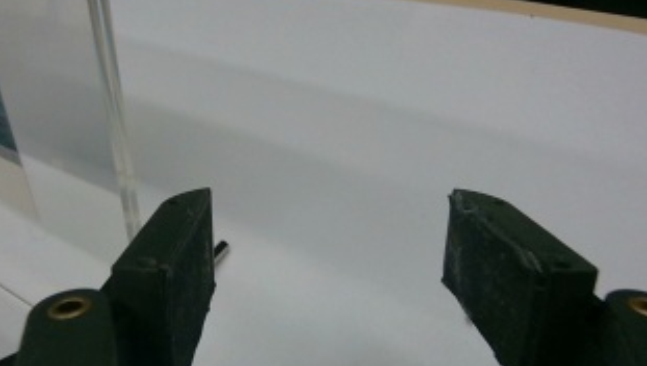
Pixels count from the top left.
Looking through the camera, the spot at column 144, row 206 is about 9.4 in away.
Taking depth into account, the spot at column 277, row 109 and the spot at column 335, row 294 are 5.9 in apart.
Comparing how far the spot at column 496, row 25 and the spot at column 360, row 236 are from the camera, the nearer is the spot at column 360, row 236.
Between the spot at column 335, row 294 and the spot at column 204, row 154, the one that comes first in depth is the spot at column 335, row 294.
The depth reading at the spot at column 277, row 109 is 12.1 in.
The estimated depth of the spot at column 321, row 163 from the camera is 10.4 in.
